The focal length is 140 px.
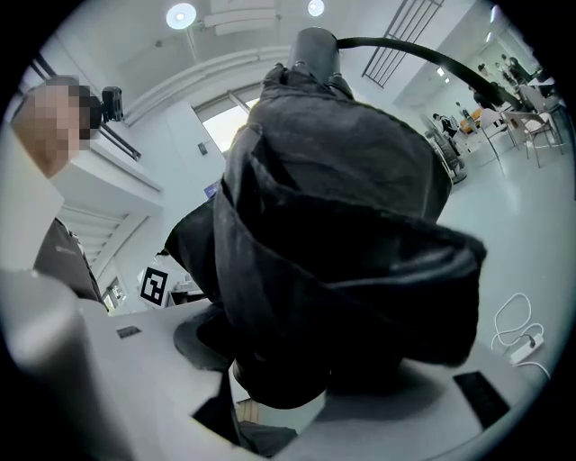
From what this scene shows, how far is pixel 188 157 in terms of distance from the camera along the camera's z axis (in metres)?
1.58

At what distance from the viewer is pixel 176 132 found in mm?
1615

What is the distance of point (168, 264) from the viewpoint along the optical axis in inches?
40.45

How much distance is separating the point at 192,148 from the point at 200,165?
401 millimetres

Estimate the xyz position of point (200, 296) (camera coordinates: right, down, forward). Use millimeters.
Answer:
(-133, 103, 170)

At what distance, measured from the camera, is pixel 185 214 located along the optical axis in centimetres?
145.2

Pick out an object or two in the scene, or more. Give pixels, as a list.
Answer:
- umbrella (342,243)

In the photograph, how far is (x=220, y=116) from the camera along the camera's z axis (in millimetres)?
1925

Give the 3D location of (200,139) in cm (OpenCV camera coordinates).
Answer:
(-136.6, -137.4, 165.4)

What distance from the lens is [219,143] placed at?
182.5 centimetres

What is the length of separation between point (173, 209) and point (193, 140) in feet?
3.75

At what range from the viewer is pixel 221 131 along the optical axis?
1.87 meters

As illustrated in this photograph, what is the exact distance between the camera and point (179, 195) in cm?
147.9
